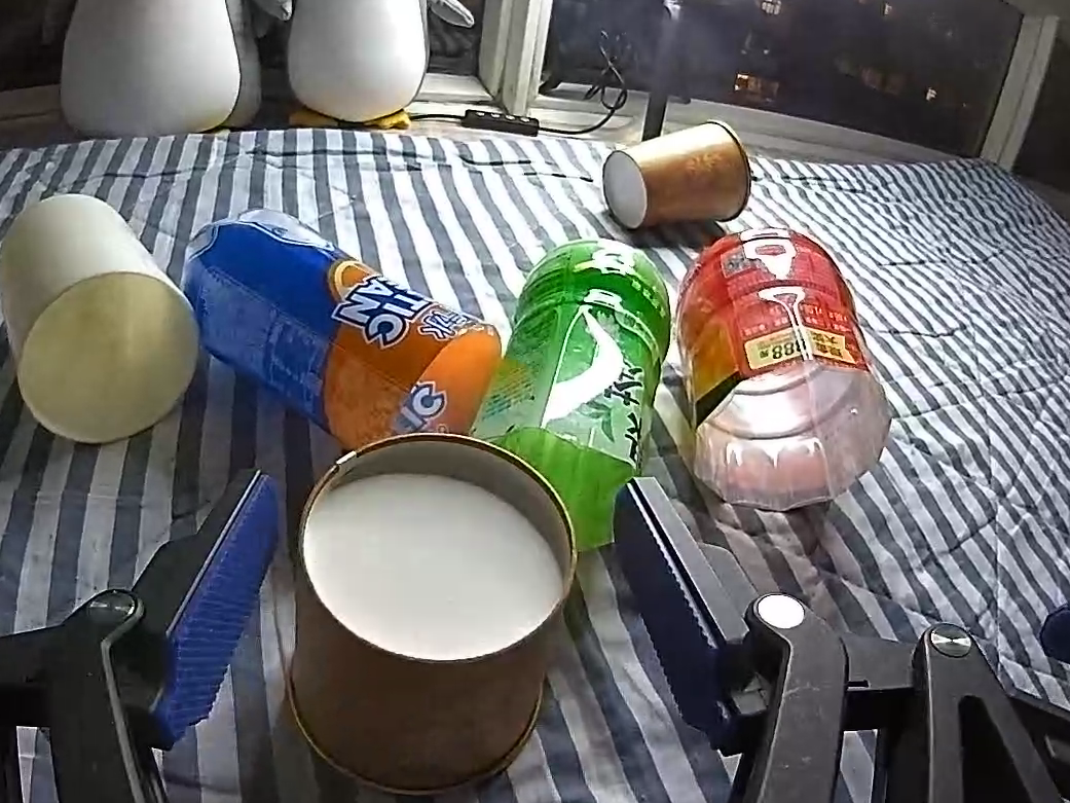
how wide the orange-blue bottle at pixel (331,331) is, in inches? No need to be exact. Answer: 2
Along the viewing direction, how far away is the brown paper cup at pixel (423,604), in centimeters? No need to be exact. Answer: 10
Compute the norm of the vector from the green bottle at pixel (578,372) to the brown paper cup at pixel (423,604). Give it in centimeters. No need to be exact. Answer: 11
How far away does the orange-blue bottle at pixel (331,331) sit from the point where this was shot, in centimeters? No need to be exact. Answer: 20
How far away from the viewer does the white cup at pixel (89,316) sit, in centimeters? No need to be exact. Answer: 19
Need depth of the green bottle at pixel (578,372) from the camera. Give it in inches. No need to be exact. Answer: 8
